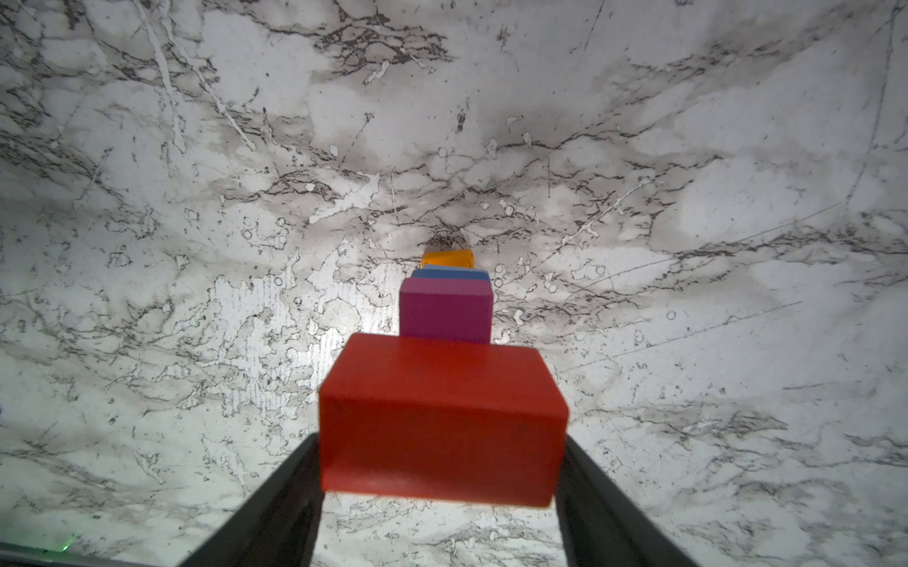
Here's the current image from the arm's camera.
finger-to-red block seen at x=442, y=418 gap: 2.8 centimetres
